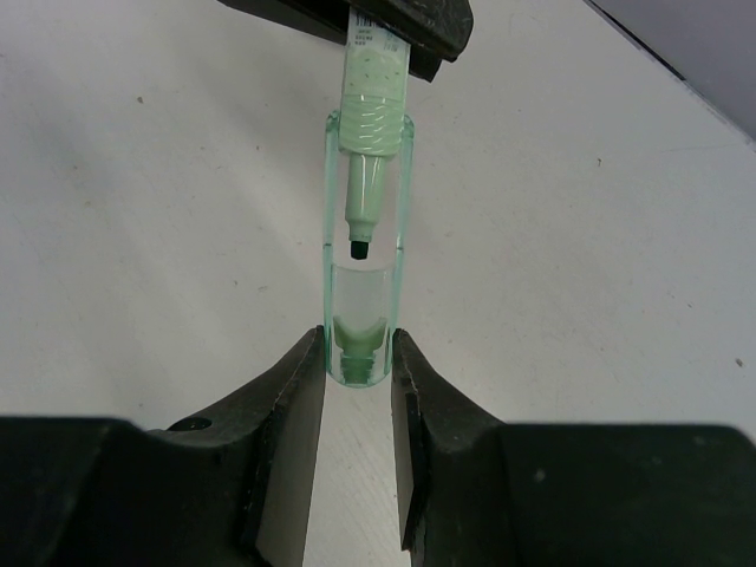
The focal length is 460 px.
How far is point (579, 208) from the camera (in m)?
0.404
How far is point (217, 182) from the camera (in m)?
0.358
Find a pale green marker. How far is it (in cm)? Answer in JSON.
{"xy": [376, 64], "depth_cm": 13.2}
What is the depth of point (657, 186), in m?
0.431
